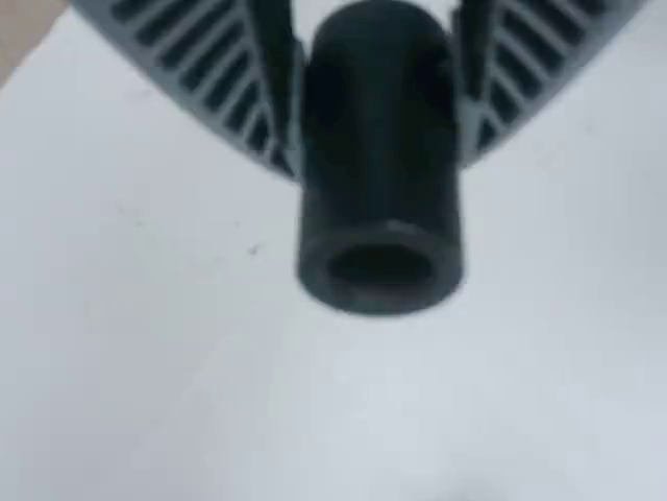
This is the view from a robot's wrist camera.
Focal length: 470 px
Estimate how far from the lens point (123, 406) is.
Point (123, 406) is at a depth of 0.235 metres.
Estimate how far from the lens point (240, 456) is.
Point (240, 456) is at a depth of 0.249 metres.
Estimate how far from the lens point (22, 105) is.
Point (22, 105) is at a depth of 0.220 metres.
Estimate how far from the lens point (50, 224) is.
Point (50, 224) is at a depth of 0.224 metres.
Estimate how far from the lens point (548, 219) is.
Point (548, 219) is at a depth of 0.294 metres.
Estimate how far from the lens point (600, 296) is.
Point (600, 296) is at a depth of 0.304 metres.
